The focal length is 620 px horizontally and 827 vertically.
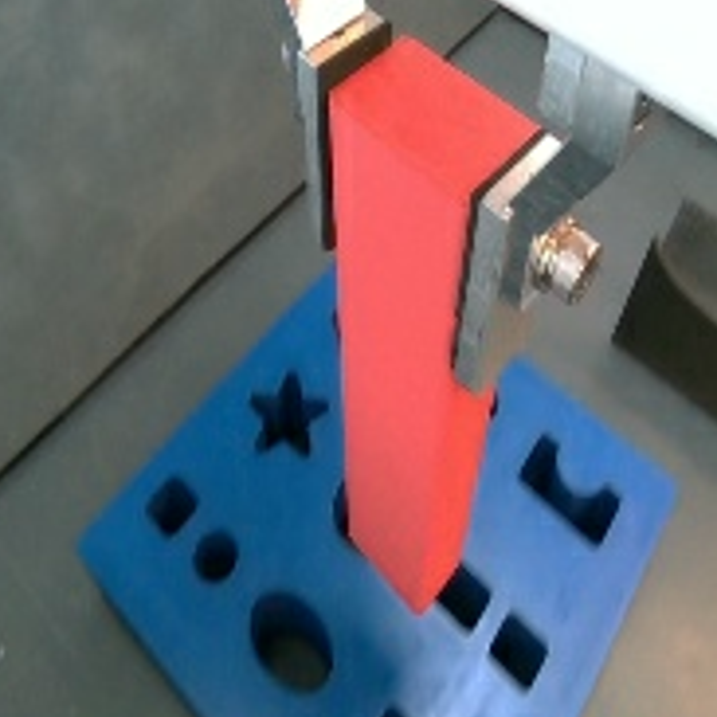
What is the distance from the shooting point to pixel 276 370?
358mm

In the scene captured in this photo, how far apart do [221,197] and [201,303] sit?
6.2 cm

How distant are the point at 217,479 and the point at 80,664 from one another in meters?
0.106

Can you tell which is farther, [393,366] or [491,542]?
[491,542]

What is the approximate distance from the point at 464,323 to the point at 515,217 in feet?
0.078

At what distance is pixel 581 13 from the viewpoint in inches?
3.08

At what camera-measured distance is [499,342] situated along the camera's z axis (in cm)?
13.1

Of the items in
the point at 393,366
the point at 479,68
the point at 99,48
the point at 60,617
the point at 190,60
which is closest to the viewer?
the point at 393,366

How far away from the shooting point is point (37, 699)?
1.034 ft

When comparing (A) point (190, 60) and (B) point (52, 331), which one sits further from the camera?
(A) point (190, 60)

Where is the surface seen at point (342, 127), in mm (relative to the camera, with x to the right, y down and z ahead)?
(-3, -36, 132)

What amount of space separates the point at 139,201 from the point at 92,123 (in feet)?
0.149

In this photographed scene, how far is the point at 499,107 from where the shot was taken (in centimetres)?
12.7

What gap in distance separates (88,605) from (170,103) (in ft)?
0.843

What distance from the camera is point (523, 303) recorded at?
0.386ft

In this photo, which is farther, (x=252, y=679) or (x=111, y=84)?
(x=111, y=84)

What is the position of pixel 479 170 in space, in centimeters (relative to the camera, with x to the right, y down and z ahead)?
(2.3, -2.7, 11.8)

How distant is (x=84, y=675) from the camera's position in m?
0.321

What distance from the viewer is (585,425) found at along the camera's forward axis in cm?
34.4

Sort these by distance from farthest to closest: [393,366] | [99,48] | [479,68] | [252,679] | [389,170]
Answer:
[479,68] → [99,48] → [252,679] → [393,366] → [389,170]

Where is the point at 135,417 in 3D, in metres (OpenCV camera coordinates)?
(-0.145, 0.029, 0.399)

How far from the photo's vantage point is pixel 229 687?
273mm

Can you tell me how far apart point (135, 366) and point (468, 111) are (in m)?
0.342
